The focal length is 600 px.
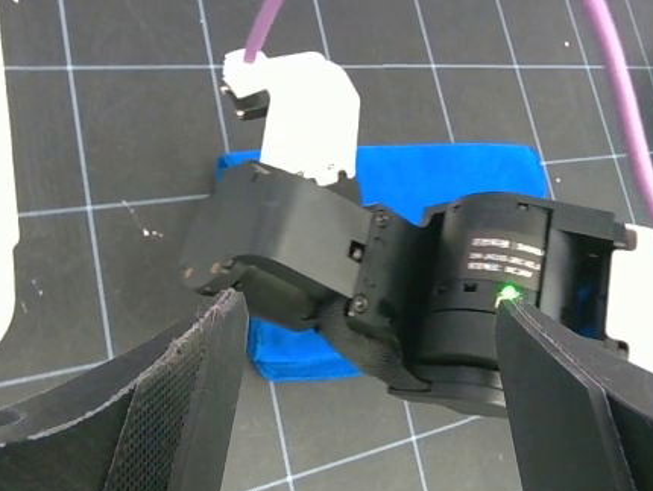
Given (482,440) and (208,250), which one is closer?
(208,250)

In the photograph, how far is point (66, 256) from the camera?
0.422 metres

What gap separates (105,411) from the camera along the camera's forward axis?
3.11 inches

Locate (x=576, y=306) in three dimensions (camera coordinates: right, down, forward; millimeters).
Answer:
(93, 23, 215)

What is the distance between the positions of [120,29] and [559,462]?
472 mm

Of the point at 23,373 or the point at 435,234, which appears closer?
the point at 435,234

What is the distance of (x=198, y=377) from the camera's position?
110 millimetres

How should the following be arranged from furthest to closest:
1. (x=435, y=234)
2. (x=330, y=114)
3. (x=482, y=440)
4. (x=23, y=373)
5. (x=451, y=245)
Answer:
(x=482, y=440), (x=23, y=373), (x=330, y=114), (x=435, y=234), (x=451, y=245)

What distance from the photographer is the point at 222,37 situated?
0.501 m

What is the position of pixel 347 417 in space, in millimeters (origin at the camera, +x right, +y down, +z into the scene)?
(16, 132, 462)

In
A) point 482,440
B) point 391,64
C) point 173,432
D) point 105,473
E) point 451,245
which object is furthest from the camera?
point 391,64

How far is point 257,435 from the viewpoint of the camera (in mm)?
437

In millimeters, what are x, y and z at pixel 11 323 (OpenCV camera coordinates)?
(-202, 50, 403)

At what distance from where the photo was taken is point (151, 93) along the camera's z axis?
46.9 cm

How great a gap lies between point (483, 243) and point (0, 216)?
11.24 inches

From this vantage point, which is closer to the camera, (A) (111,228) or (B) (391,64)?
(A) (111,228)

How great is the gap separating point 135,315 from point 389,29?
0.346m

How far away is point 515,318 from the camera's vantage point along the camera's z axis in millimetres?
124

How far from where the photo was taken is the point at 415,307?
0.244 meters

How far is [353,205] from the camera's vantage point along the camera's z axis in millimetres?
239

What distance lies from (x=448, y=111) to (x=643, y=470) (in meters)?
0.528
